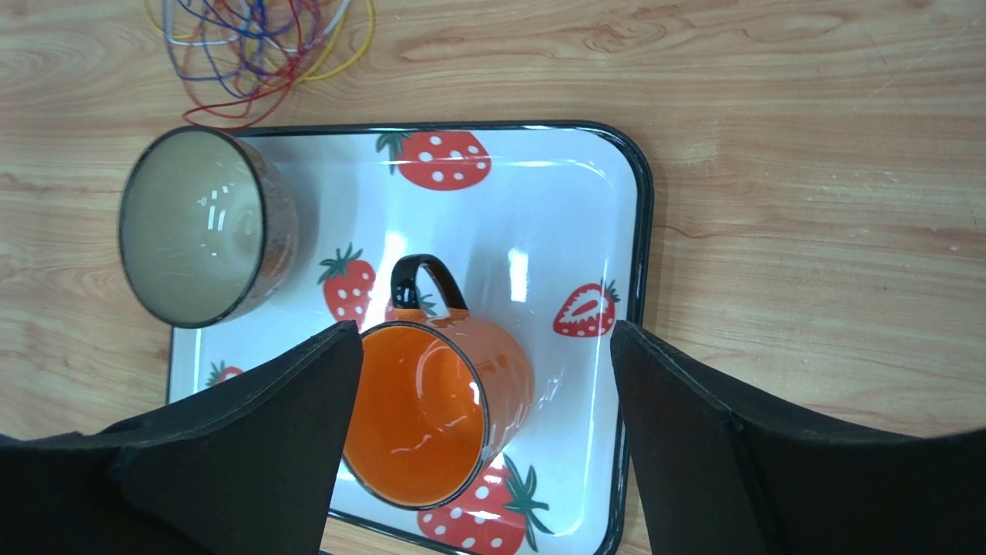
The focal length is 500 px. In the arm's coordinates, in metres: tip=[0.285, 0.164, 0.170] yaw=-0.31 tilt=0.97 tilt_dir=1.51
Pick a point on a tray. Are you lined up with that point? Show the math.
Tray: at (511, 197)
Where the gripper would land if lowered straight down: (577, 315)
Error right in the image ≈ -0.039 m
Error up in the image ≈ 0.073 m
Image right, in the arm's axes = (cos(yaw), sin(yaw)) = (cos(-0.31), sin(-0.31)) = (0.952, -0.305)
Image up, in the arm's axes = (-sin(yaw), cos(yaw)) = (0.305, 0.952)
Move = error right × image right + error up × image up = -0.039 × (0.952, -0.305) + 0.073 × (0.305, 0.952) = (-0.015, 0.081) m
New position = tip + move = (0.285, 0.164) + (-0.015, 0.081) = (0.270, 0.245) m
Distance to move = √((-0.015)² + 0.081²) = 0.082 m
Lined up (within 0.02 m)? 0.082 ≥ 0.02, so no
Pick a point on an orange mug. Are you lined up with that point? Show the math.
Orange mug: at (447, 380)
Where the gripper would land if lowered straight down: (577, 315)
Error right in the image ≈ -0.082 m
Error up in the image ≈ -0.041 m
Image right, in the arm's axes = (cos(yaw), sin(yaw)) = (cos(-0.31), sin(-0.31)) = (0.952, -0.305)
Image up, in the arm's axes = (-sin(yaw), cos(yaw)) = (0.305, 0.952)
Move = error right × image right + error up × image up = -0.082 × (0.952, -0.305) + (-0.041) × (0.305, 0.952) = (-0.091, -0.014) m
New position = tip + move = (0.285, 0.164) + (-0.091, -0.014) = (0.194, 0.150) m
Distance to move = √((-0.091)² + (-0.014)²) = 0.092 m
Lined up (within 0.02 m)? 0.092 ≥ 0.02, so no
